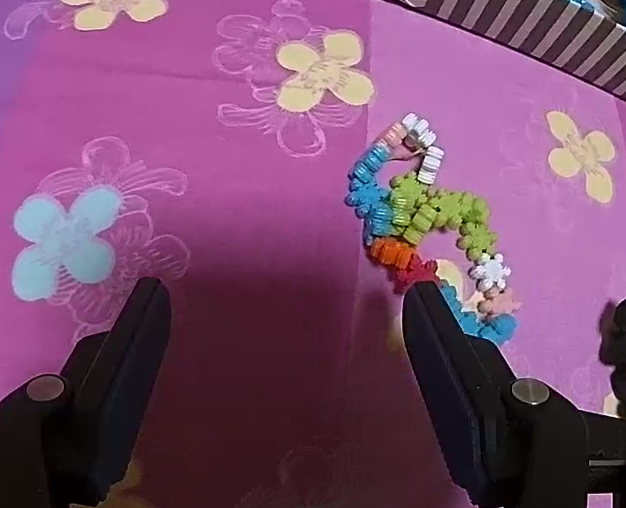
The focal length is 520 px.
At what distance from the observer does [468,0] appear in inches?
6.94

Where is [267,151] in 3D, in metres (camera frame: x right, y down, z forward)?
(-0.015, -0.033, 0.165)

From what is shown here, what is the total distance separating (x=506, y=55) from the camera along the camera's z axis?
0.634 ft

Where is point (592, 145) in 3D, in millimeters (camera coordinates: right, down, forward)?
(115, -40, 186)

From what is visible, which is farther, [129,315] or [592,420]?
[129,315]

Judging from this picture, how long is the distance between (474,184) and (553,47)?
0.074 meters

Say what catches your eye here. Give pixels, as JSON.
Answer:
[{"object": "multicoloured bead bracelet", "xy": [417, 225]}]

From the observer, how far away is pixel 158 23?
0.573ft

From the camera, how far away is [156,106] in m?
0.164

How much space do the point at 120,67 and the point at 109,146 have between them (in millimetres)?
33

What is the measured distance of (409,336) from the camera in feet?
0.385

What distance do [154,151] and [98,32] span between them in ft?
0.193

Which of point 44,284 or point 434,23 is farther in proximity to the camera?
point 434,23

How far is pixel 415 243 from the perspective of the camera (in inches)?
6.17

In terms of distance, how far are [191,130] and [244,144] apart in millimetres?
18

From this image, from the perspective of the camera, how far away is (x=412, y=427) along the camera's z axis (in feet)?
0.476

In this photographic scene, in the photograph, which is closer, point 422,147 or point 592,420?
point 592,420

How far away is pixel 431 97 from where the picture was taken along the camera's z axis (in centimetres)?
18.1
